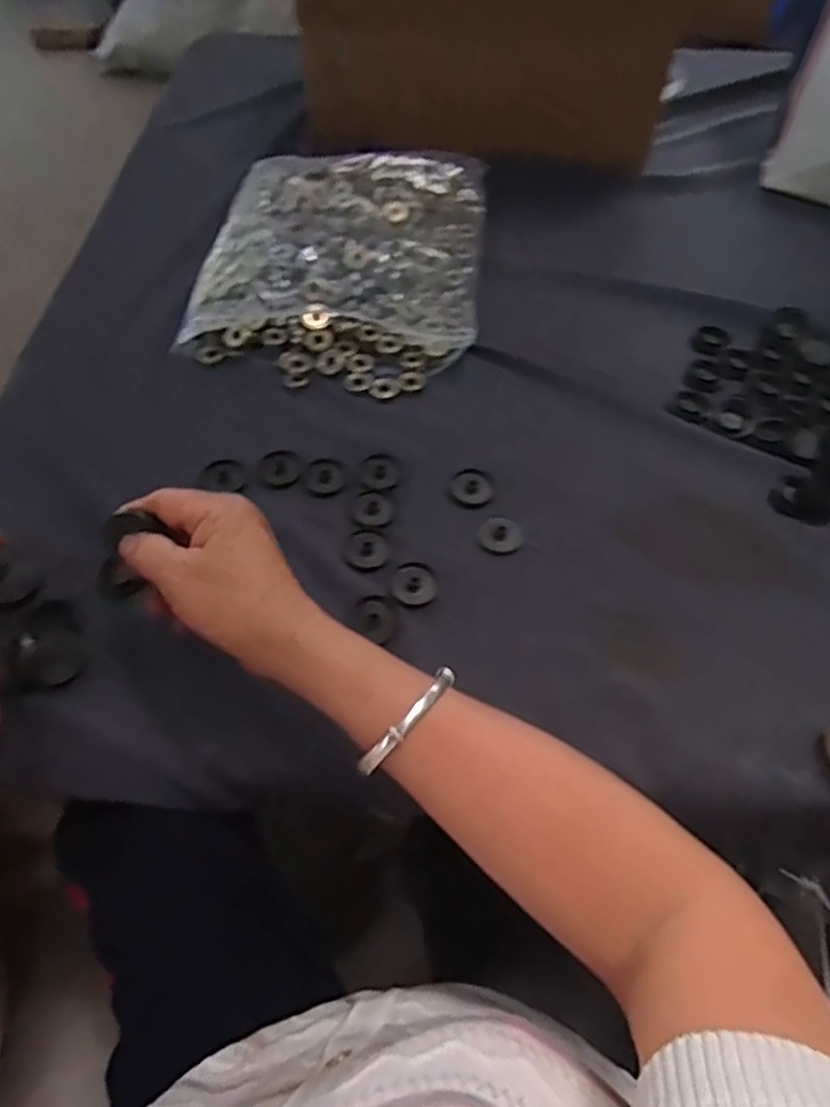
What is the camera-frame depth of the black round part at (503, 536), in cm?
47.9
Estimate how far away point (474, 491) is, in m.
0.500
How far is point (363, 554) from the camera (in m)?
0.467
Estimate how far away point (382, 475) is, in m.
0.504
